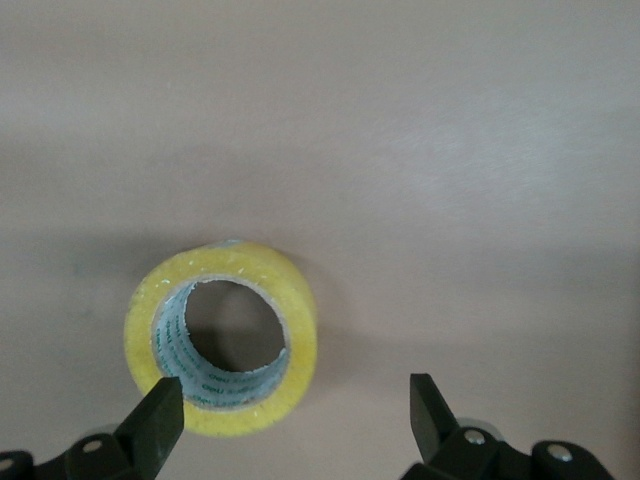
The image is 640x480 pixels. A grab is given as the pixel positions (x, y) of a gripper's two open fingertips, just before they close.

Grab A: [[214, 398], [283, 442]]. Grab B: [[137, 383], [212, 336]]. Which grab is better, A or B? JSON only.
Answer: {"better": "B", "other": "finger_hits_object"}

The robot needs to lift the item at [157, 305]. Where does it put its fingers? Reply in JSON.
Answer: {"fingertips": [[246, 297], [302, 255]]}

